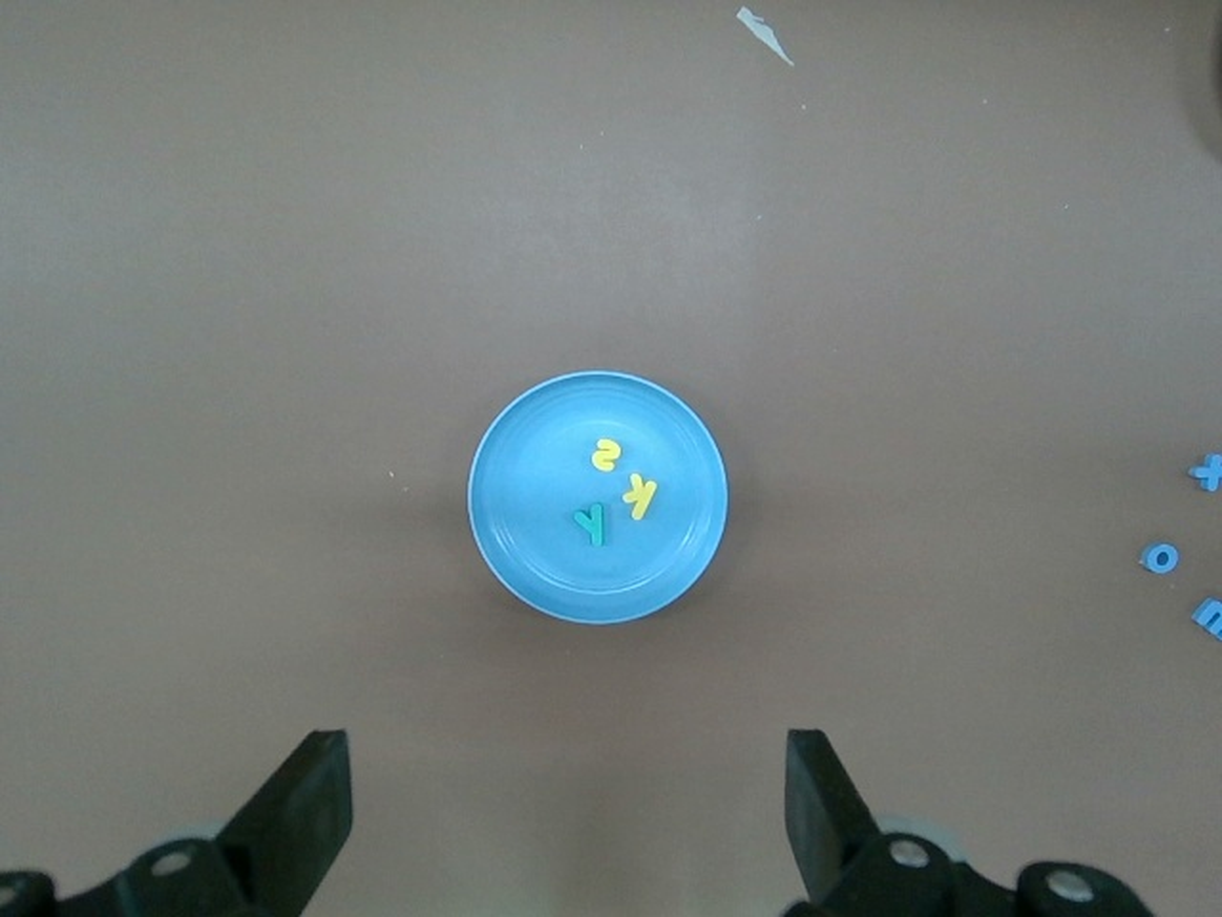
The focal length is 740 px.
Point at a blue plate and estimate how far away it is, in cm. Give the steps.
Position in the image: (596, 491)
Endpoints: (509, 408), (688, 587)
Size in the image = sqrt((688 - 509)^2 + (587 - 408)^2) = 253 px
Real size: about 19.6 cm
Distance = focal length * real size / size in the image = 740 * 19.6 / 253 = 57.3 cm
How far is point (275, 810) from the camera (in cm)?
11.8
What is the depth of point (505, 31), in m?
0.533
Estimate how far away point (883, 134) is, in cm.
54.8
